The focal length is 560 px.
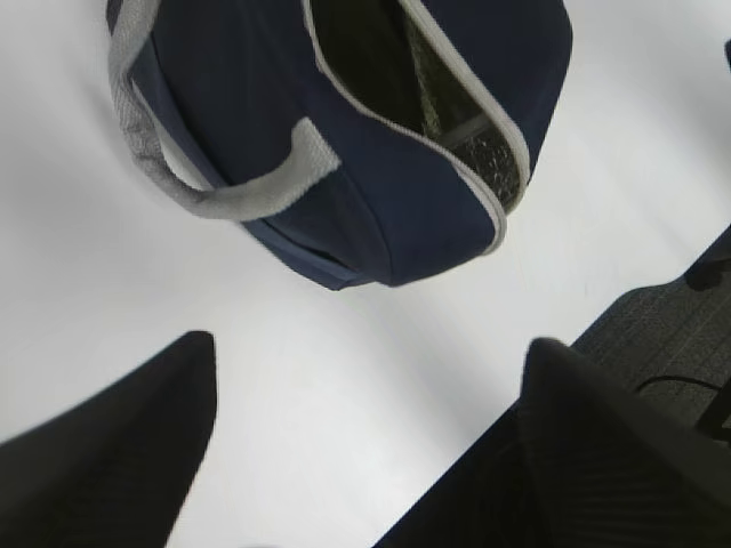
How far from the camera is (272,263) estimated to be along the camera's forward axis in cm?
37.1

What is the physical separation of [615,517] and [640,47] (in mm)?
441

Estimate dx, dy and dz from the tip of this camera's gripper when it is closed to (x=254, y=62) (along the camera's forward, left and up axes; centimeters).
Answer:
(9.2, 4.4, 10.4)

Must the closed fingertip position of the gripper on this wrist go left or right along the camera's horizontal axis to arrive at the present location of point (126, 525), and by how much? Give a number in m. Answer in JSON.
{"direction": "left", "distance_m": 0.036}

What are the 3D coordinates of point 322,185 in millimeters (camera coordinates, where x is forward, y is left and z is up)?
(208, 16, 26)

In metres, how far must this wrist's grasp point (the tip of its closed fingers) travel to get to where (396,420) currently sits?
0.269

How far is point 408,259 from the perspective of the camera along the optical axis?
21.9 centimetres

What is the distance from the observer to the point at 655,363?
124.4cm

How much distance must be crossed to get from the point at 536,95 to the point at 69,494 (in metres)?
0.235

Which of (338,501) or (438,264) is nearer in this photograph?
(438,264)

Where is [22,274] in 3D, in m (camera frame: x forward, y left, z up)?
(0.344, 0.208, -0.012)

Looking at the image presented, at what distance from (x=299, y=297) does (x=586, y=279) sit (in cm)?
20.8

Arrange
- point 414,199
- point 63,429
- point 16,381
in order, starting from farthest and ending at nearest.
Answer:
point 16,381 → point 414,199 → point 63,429

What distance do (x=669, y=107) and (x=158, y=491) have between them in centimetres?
46.1

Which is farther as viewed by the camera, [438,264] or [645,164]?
[645,164]

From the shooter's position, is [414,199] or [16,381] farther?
[16,381]

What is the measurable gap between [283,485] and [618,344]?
1.058 meters

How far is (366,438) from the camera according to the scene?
372 mm

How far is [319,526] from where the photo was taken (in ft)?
1.185

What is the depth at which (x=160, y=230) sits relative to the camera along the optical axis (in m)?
0.360

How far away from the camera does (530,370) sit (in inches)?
4.53

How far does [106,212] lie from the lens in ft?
1.167

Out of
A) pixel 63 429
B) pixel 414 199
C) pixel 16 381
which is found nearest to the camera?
pixel 63 429

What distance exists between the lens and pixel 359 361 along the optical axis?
0.376 m

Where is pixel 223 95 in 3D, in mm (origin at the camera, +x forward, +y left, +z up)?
(244, 62, 69)

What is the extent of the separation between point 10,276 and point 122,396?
312 millimetres

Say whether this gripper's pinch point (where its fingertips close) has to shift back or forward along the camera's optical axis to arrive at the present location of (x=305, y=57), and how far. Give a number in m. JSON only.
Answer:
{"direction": "forward", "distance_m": 0.079}
